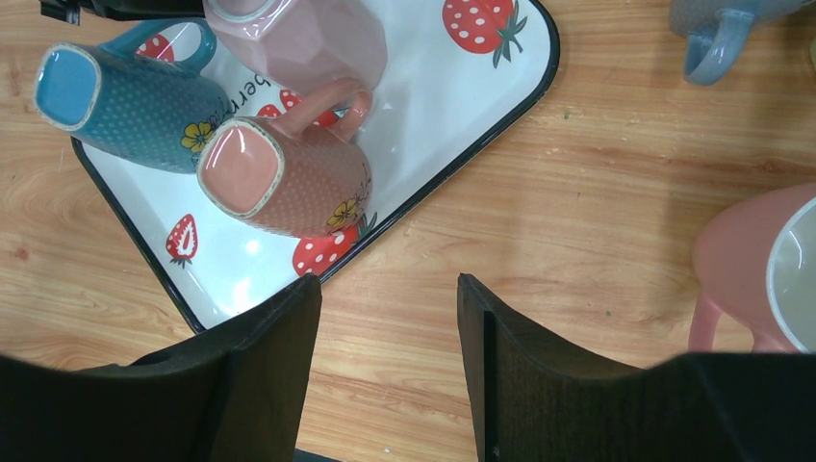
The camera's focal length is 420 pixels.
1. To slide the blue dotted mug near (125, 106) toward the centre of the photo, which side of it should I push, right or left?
Left
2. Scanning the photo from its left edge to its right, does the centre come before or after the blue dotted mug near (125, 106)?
After
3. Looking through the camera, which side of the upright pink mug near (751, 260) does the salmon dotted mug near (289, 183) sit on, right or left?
Left
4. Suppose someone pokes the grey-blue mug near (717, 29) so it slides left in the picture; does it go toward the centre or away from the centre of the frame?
Toward the centre
